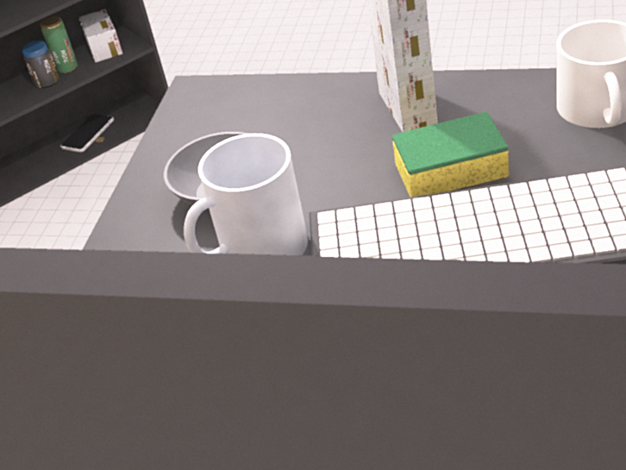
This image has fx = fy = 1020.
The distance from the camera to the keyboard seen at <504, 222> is 96.5 centimetres.
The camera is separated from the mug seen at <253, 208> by 93.3 centimetres.
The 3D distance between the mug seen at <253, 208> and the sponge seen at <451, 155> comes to 21.7 centimetres.
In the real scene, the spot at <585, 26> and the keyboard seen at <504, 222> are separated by 26.8 centimetres, point to point.
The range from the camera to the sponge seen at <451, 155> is 101.8 centimetres.
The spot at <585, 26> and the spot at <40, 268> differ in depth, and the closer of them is the spot at <40, 268>.
